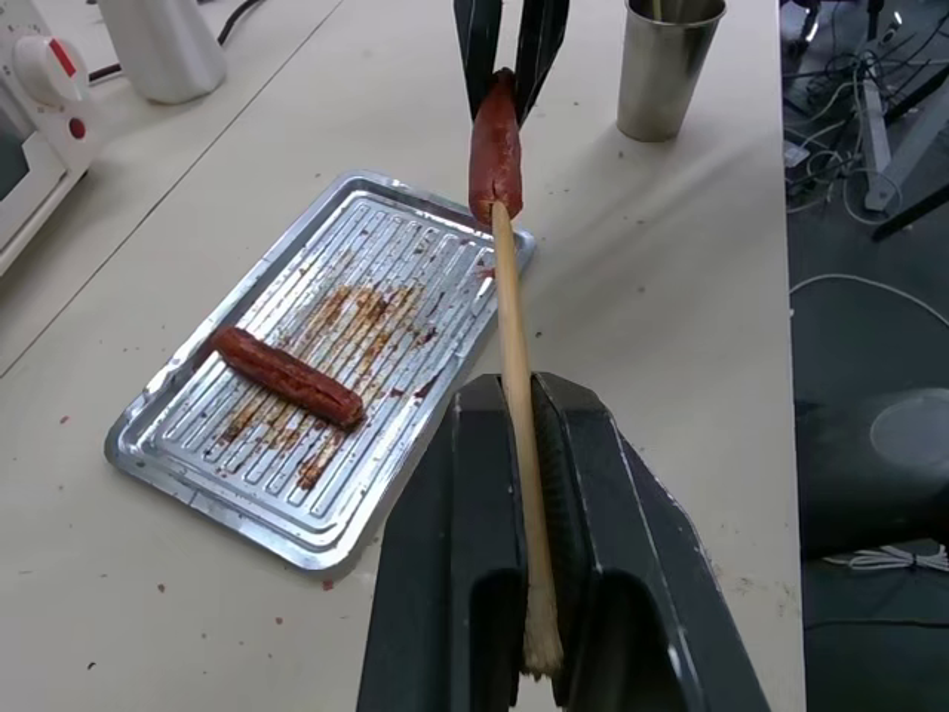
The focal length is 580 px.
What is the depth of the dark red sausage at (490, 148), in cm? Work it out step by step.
Actual span ≈ 1.5 cm
Edge pixels: (470, 149), (521, 147)
Span in pixels = √((521 − 470)² + (149 − 147)²) = 51 px
Depth = focal length × actual span ÷ span in pixels = 580 × 1.5 ÷ 51 = 17.1 cm
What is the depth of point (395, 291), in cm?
32.6
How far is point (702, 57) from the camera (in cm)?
35.7
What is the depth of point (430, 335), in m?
0.304
